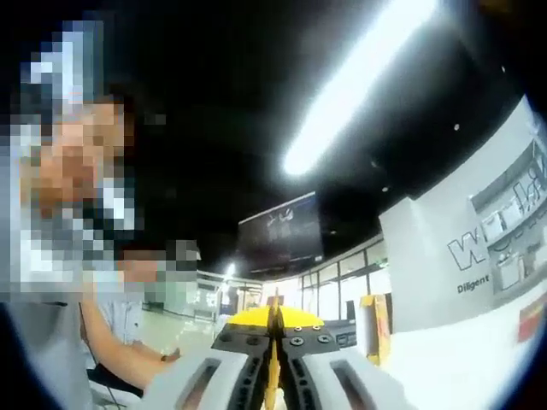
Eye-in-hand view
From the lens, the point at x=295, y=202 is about 95.9 centimetres away.
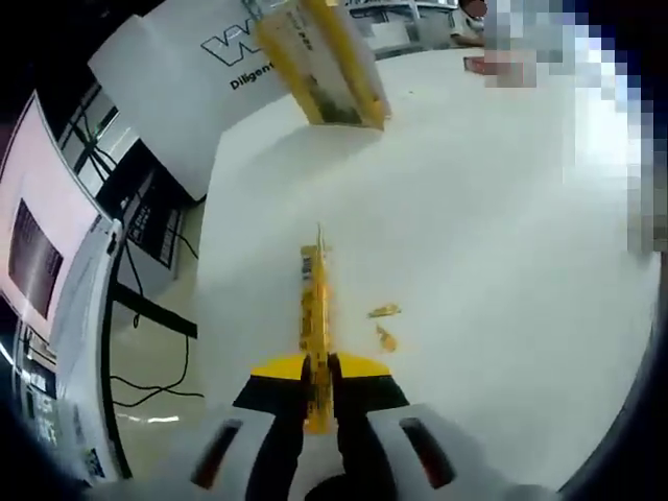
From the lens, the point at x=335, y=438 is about 11.2 centimetres away.
